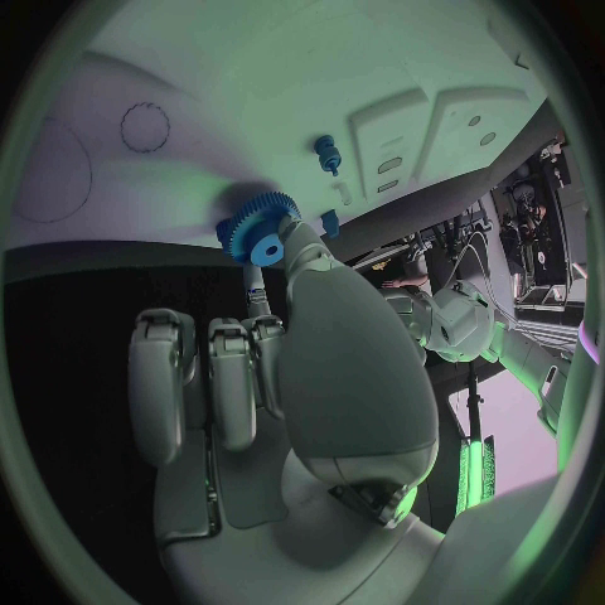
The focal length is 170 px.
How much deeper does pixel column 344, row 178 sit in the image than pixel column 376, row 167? ~2.1 cm.
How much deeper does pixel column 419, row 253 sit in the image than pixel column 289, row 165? ~108.3 cm.
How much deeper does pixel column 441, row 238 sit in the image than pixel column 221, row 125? ~52.4 cm.
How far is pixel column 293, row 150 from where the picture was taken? ~9.5 cm.
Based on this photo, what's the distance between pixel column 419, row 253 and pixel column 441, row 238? ~71.3 cm.
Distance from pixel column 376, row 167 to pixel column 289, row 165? ~7.6 cm.
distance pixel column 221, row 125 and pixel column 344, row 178 ~11.6 cm.
